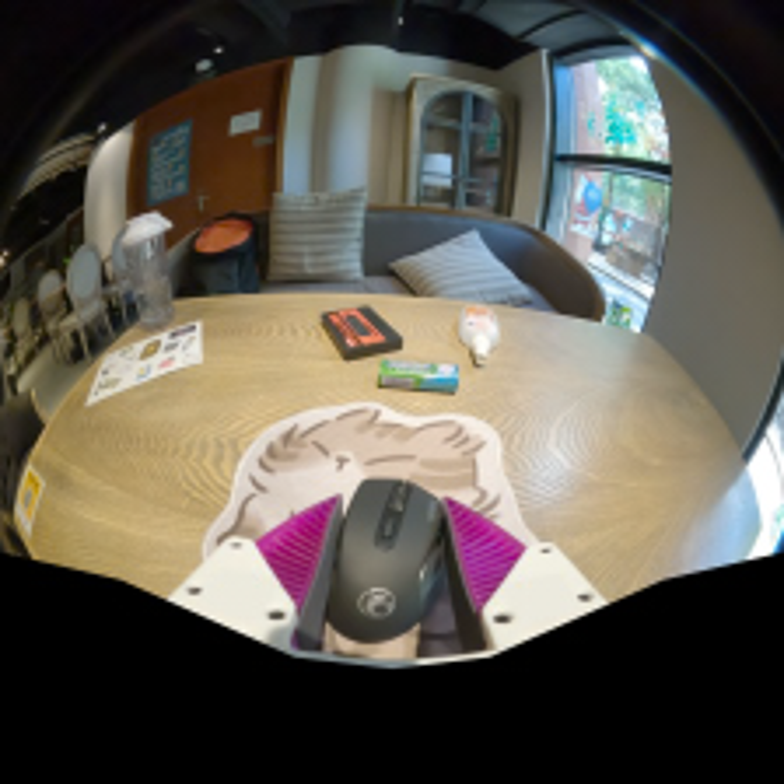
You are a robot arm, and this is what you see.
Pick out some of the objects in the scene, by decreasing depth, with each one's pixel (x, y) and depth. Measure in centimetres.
striped pillow: [316, 236], 116.8 cm
striped pillow: [456, 267], 115.0 cm
gray sofa: [561, 285], 112.9 cm
black bag: [222, 253], 102.2 cm
white bottle: [481, 334], 40.7 cm
black and red cassette: [351, 330], 40.4 cm
white sticker sheet: [176, 348], 38.8 cm
green and blue box: [390, 372], 33.0 cm
cat-shaped mouse pad: [313, 456], 25.3 cm

